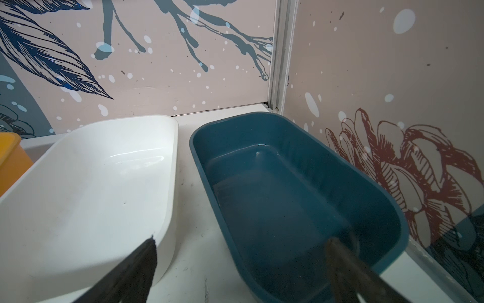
1. The white tray seen at <89, 202> is on the left or the right of the end effector?
A. left
B. right
A
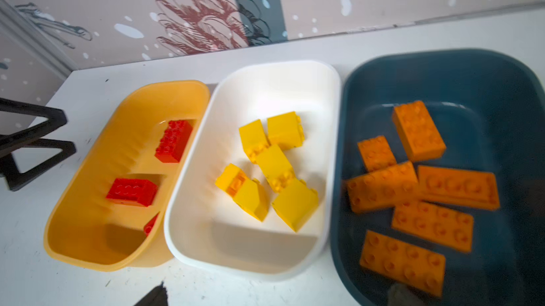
2. The yellow brick seen at <294, 204> is on the left or the right of the end effector?
A. right
B. left
A
